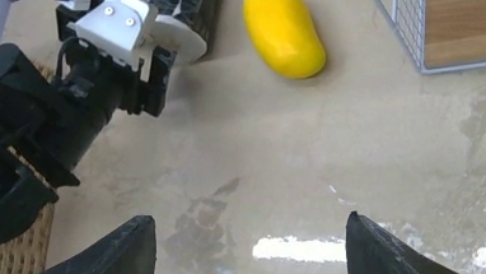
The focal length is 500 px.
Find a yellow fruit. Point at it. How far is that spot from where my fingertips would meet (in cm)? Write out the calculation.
Where the fingertips would meet: pixel (248, 219), depth ~ 14.9 cm
Yellow fruit: pixel (281, 29), depth ~ 48.1 cm
Forward = object depth - fingertip depth = 48.1 - 14.9 = 33.2 cm
Right of the fingertips ~ 2.9 cm
Down from the fingertips ~ -14.2 cm
Straight-line distance = sqrt(forward**2 + right**2 + down**2) = sqrt(33.2**2 + 2.9**2 + (-14.2)**2) = 36.2 cm
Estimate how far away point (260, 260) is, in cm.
47.9
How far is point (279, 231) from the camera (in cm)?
47.6
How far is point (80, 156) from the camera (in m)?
0.465
